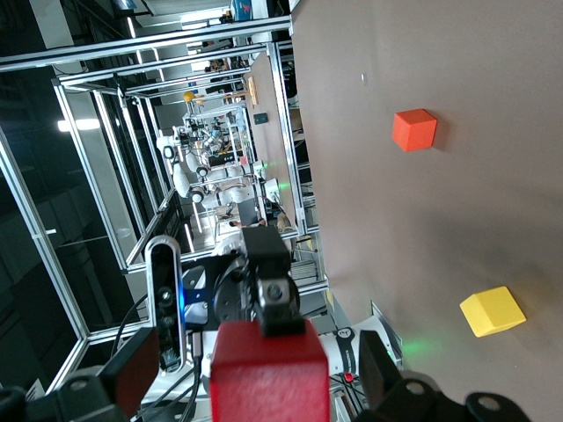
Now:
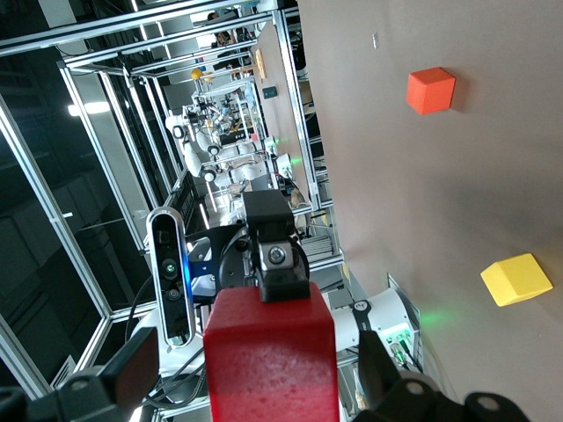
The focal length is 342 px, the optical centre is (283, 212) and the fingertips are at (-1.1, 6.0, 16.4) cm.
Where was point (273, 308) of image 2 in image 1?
[271, 343]
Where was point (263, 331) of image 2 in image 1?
[263, 365]
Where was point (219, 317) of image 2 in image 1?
[222, 351]
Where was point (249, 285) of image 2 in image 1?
[244, 316]
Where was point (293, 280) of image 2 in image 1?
[289, 316]
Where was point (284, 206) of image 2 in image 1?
[281, 243]
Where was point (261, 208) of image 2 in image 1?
[261, 246]
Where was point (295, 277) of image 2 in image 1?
[290, 313]
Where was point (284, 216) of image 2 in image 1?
[281, 254]
